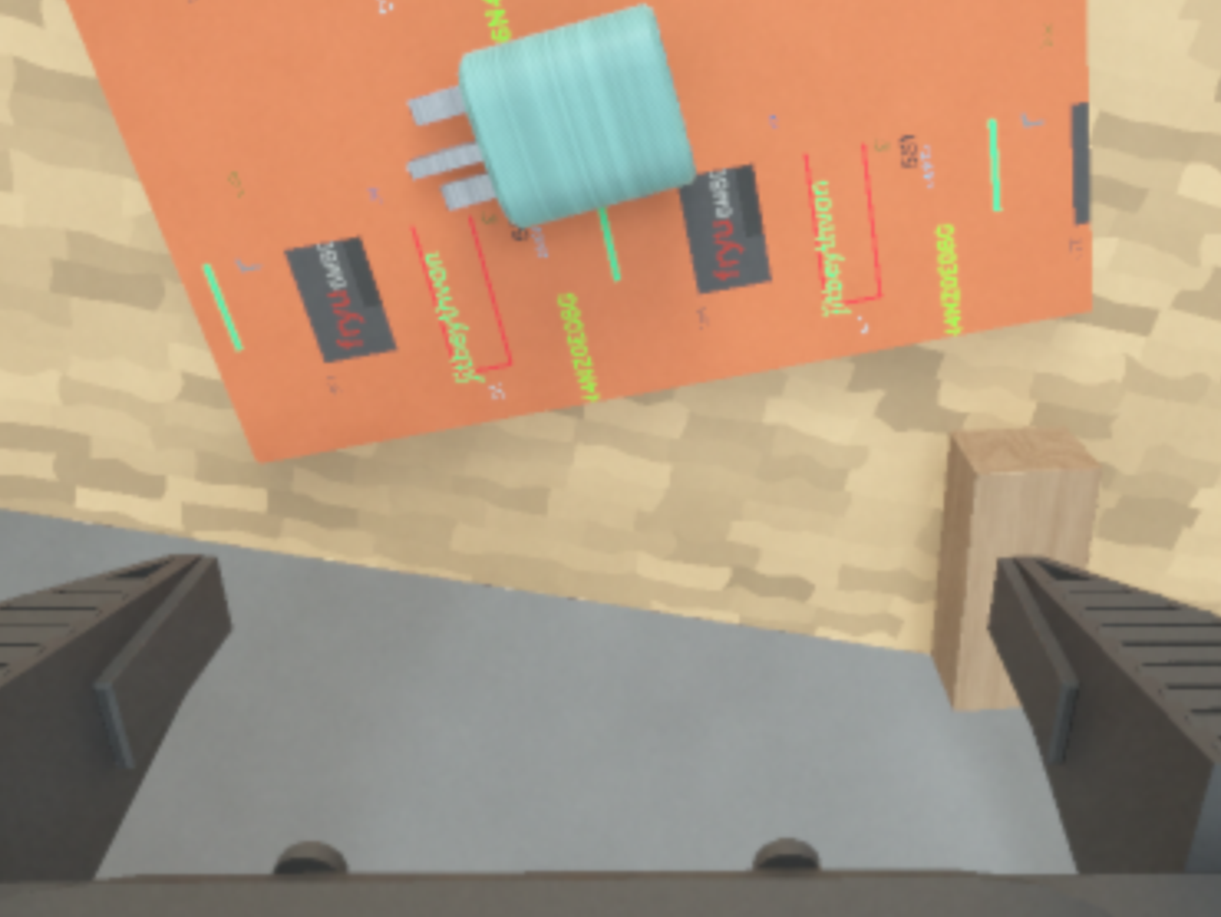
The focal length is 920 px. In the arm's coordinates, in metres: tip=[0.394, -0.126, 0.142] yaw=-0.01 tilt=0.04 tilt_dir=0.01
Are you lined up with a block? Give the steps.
Block: pixel (991, 519)
Spot straight below the gripper: (637, 263)
Offset right in the picture ~ 0.103 m
Offset up in the picture ~ -0.073 m
Picture right, in the arm's axes = (cos(yaw), sin(yaw)) = (cos(-0.01), sin(-0.01)) = (1.000, -0.010)
Picture up, in the arm's axes = (-sin(yaw), cos(yaw)) = (0.010, 1.000)
Move = offset right * picture right + offset up * picture up = 0.103 * (1.000, -0.010) + (-0.073) * (0.010, 1.000) = (0.102, -0.074) m
Target = tip + move = (0.394, -0.126) + (0.102, -0.074) = (0.496, -0.200) m
Distance to move = sqrt(0.102**2 + (-0.074)**2) = 0.126 m
Lined up (within 0.02 m)? 0.126 >= 0.02, so no
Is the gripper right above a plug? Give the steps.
Plug: pixel (562, 120)
Spot straight below the gripper: (637, 263)
Offset right in the picture ~ -0.015 m
Offset up in the picture ~ 0.043 m
Picture right, in the arm's axes = (cos(yaw), sin(yaw)) = (cos(-0.01), sin(-0.01)) = (1.000, -0.010)
Picture up, in the arm's axes = (-sin(yaw), cos(yaw)) = (0.010, 1.000)
Move = offset right * picture right + offset up * picture up = -0.015 * (1.000, -0.010) + 0.043 * (0.010, 1.000) = (-0.015, 0.043) m
Target = tip + move = (0.394, -0.126) + (-0.015, 0.043) = (0.379, -0.083) m
Distance to move = sqrt((-0.015)**2 + 0.043**2) = 0.046 m
Lined up (within 0.02 m)? 0.046 >= 0.02, so no
